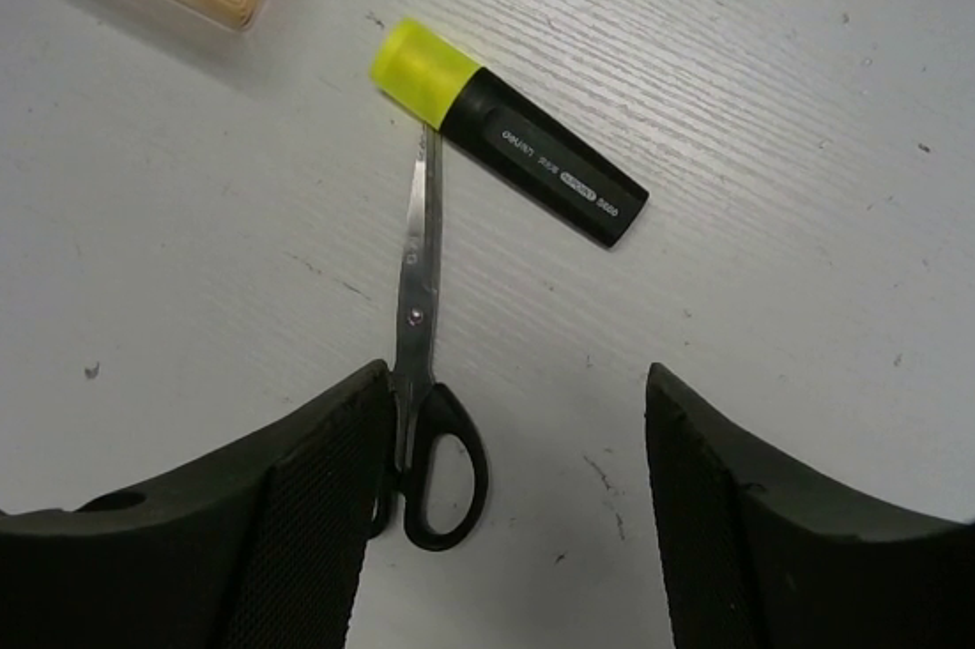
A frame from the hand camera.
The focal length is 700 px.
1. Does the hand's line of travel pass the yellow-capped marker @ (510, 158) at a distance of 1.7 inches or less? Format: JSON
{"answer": true}
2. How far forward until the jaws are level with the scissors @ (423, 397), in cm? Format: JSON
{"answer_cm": 5.3}
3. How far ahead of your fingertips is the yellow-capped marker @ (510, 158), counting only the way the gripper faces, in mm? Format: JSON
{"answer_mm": 106}
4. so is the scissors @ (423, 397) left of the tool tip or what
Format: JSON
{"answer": true}
